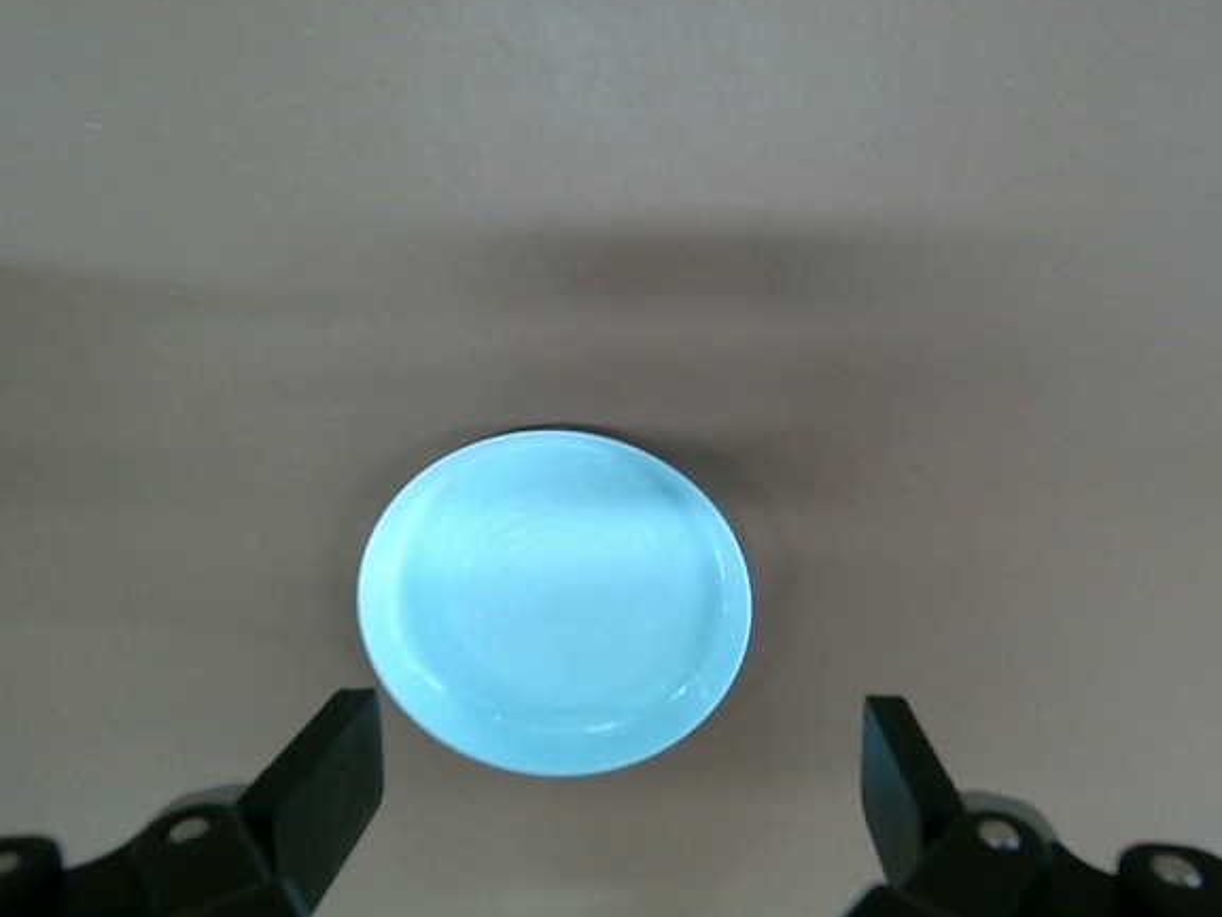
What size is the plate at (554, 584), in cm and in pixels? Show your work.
True size ≈ 18.7 cm
Edges: (359, 601), (749, 601)
Size in the image = 749 - 359 = 390 px
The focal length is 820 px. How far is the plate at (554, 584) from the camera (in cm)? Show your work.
Distance = focal length · true size / size in the image = 820 · 18.7 / 390 = 39.3 cm
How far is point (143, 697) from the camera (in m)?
0.418
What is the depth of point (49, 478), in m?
0.381
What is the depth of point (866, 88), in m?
0.337
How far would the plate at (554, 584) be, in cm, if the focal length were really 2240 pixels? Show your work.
Distance = focal length · true size / size in the image = 2240 · 18.7 / 390 = 107.4 cm
